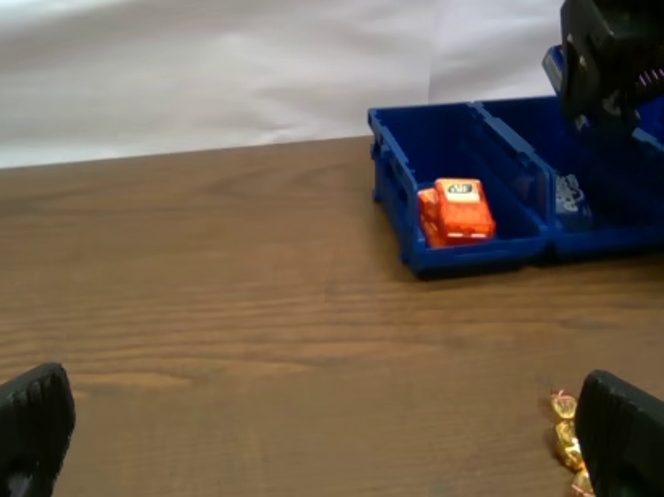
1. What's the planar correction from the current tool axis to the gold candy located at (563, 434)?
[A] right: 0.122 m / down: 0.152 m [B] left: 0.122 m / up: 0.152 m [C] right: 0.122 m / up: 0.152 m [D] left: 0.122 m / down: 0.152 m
A
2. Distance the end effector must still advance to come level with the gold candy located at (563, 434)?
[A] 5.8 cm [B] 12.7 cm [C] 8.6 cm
B
